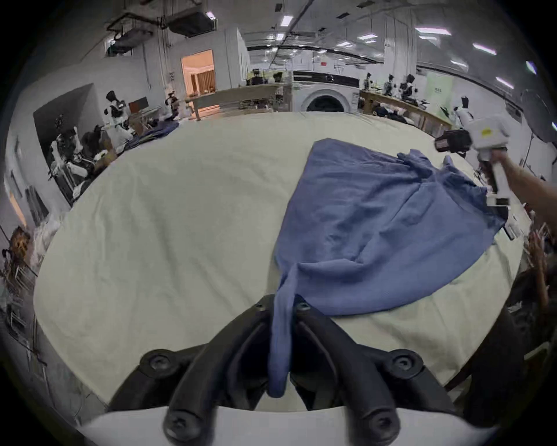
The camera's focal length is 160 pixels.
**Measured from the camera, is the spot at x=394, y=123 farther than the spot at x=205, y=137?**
yes

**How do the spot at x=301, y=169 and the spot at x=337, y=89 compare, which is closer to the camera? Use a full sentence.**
Between the spot at x=301, y=169 and the spot at x=337, y=89, the lens is nearest to the spot at x=301, y=169.

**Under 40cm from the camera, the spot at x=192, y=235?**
yes

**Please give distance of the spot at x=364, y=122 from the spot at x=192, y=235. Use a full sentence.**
The spot at x=364, y=122 and the spot at x=192, y=235 are 86.5cm apart.

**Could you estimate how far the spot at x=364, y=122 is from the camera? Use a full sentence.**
The distance from the camera to the spot at x=364, y=122 is 64.4cm.

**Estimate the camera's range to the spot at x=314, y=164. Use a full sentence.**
The z-distance from the camera to the spot at x=314, y=164 is 30.8cm.

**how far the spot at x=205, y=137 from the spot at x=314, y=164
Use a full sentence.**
The segment joining the spot at x=205, y=137 and the spot at x=314, y=164 has a length of 40.2cm.

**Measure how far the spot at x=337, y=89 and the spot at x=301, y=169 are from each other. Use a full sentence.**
From the spot at x=337, y=89 to the spot at x=301, y=169 it is 127.9cm.

